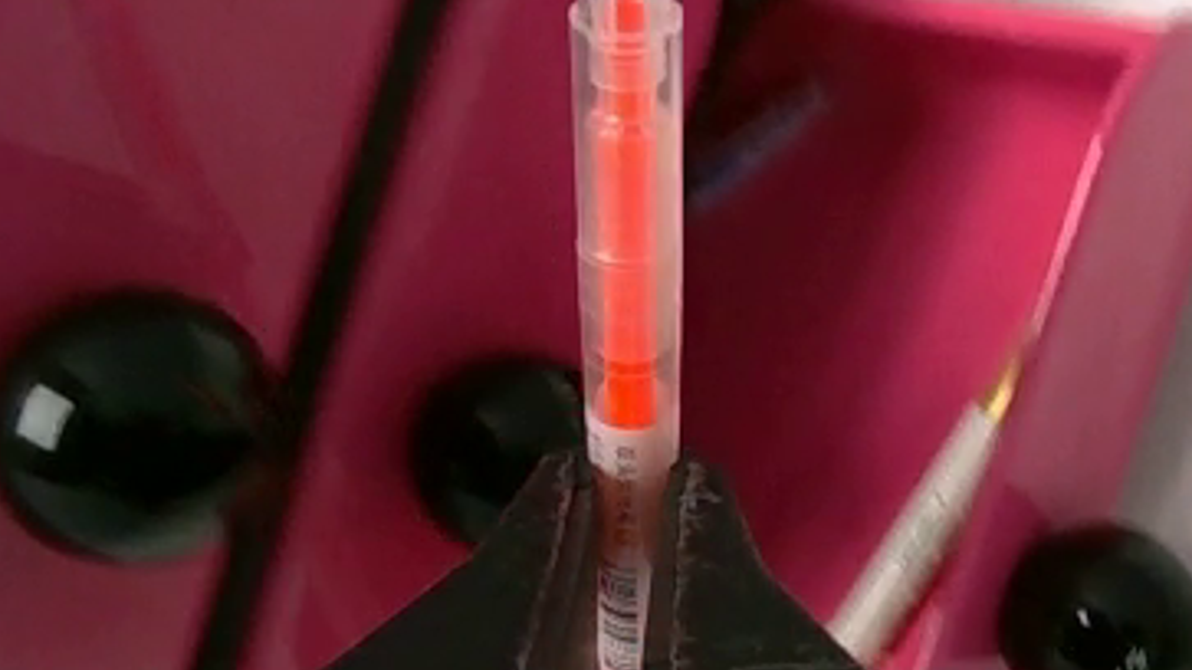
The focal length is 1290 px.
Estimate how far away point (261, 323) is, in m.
0.159
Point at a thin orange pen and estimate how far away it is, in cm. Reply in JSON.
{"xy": [625, 18], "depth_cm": 10.9}
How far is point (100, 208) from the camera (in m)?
0.140
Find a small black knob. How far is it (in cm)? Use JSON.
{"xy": [136, 399], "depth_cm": 13.3}
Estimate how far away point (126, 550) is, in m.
0.138
